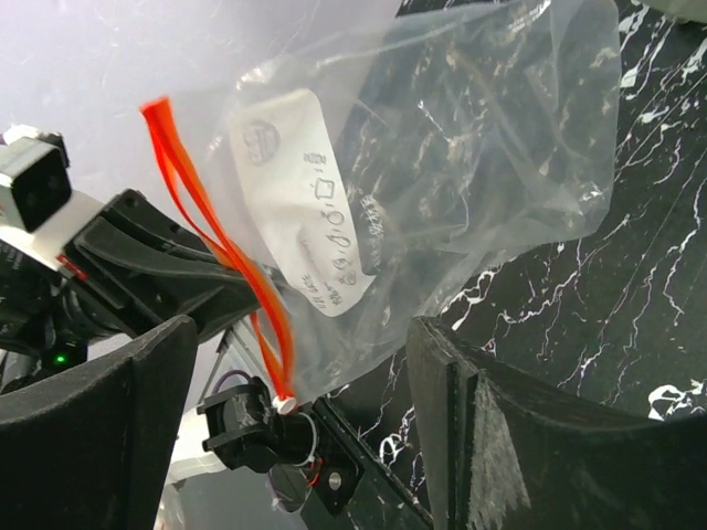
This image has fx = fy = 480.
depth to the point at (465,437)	0.076 m
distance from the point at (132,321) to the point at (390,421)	0.325 m
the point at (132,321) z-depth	0.300 m
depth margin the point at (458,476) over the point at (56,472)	0.023 m
